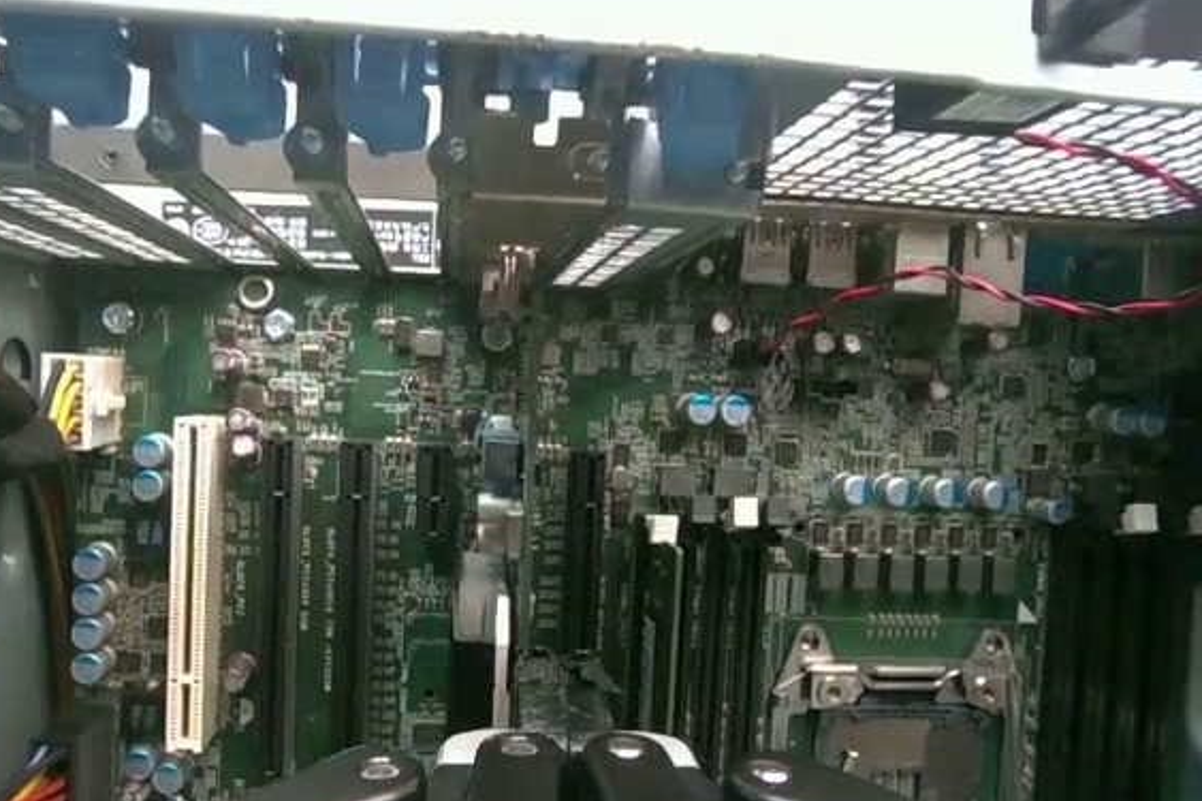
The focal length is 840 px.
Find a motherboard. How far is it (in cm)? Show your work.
Location: (383, 511)
Edges: (79, 536), (1053, 534)
Size in the image = sqrt((1053 - 79)^2 + (536 - 534)^2) = 974 px
True size ≈ 27.5 cm
Distance from the camera = focal length * true size / size in the image = 840 * 27.5 / 974 = 23.7 cm
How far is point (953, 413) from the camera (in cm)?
24.0
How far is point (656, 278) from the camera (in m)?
0.232
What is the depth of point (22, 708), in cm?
21.1
